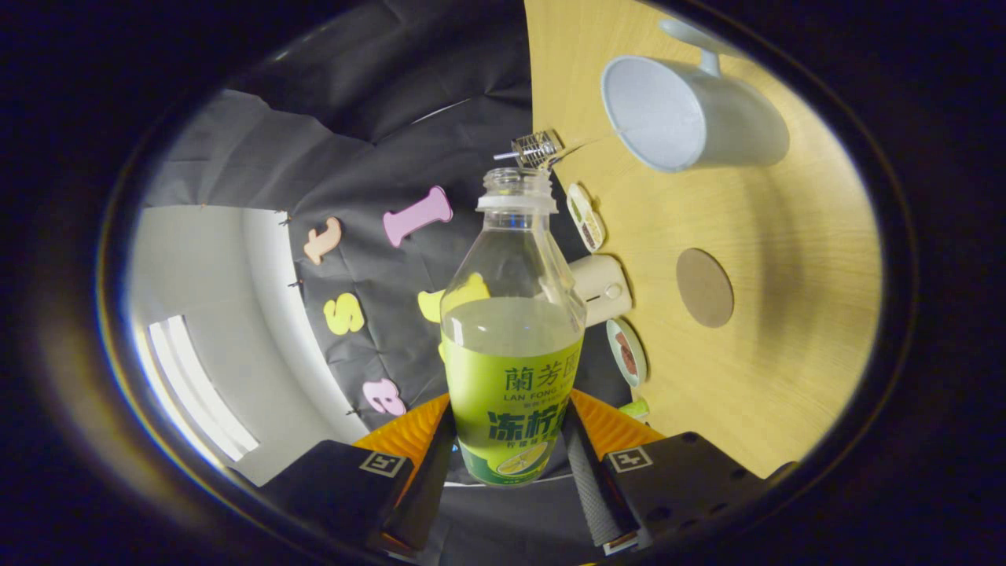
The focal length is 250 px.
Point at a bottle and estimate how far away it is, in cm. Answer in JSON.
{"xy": [512, 303], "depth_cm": 8.5}
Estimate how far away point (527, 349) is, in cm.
8.3
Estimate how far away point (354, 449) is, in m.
0.061
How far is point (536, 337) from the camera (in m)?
0.084
